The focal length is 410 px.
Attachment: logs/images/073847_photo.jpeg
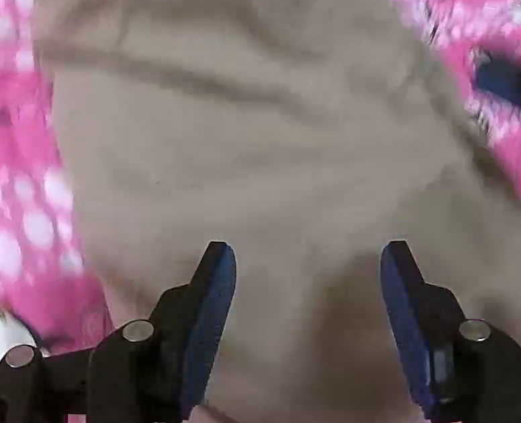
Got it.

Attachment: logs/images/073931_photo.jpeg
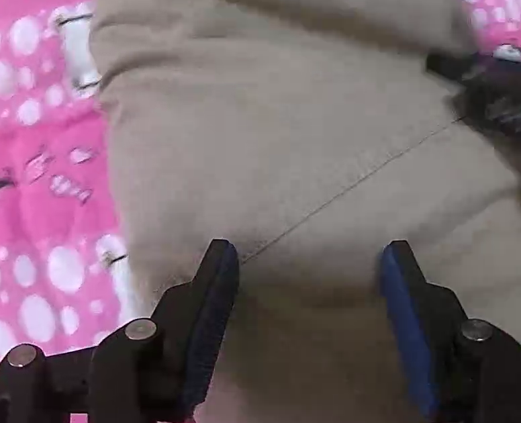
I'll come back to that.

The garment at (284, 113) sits 14.6 cm from the camera.
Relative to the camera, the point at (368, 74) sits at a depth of 15.4 cm.
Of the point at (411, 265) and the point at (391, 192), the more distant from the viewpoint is the point at (391, 192).
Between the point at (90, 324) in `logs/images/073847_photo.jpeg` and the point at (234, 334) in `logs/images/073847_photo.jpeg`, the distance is 11.3 cm.
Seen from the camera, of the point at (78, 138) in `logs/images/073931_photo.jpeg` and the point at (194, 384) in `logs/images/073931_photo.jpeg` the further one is the point at (78, 138) in `logs/images/073931_photo.jpeg`.
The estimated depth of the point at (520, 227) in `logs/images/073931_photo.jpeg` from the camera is 12.8 cm.
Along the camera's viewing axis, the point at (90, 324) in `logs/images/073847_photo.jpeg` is 20.3 cm out.
